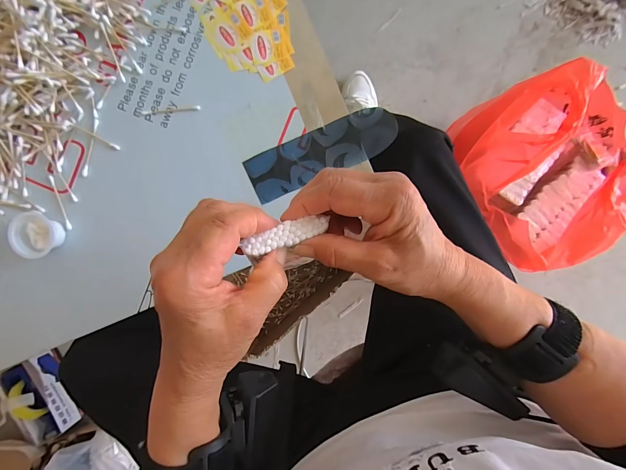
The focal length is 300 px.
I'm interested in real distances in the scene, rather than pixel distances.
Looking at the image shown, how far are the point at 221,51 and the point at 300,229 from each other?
30.4 centimetres

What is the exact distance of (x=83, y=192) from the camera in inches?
15.22

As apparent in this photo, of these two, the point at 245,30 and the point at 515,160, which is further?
the point at 515,160

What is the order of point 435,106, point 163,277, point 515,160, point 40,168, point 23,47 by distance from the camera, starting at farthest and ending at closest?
point 435,106
point 515,160
point 40,168
point 23,47
point 163,277

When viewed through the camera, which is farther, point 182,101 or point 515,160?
point 515,160

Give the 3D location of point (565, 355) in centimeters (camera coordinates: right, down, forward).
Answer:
(16.6, 7.9, 20.0)

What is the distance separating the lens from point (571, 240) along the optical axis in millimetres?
576

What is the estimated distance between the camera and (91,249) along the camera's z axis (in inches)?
15.85

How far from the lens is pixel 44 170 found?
1.249 ft

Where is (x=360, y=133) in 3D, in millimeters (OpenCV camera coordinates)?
(60, -127, 381)

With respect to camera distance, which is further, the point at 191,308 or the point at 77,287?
the point at 77,287

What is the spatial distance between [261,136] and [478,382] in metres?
0.34

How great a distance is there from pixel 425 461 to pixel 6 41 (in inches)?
21.53

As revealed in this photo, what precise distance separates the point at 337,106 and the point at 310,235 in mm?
241

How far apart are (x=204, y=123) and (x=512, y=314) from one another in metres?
0.38

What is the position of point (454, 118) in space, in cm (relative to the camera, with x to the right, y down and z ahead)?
(37.9, -31.2, 81.5)

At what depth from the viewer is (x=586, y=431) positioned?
21.3 centimetres

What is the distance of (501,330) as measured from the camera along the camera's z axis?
20.7 centimetres

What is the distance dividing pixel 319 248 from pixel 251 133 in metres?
0.24

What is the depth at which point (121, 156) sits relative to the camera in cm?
38.3

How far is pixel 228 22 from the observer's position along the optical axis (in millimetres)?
376

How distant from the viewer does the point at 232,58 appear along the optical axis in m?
0.38

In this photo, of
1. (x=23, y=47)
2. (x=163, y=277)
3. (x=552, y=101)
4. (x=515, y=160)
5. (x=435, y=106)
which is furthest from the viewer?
(x=435, y=106)
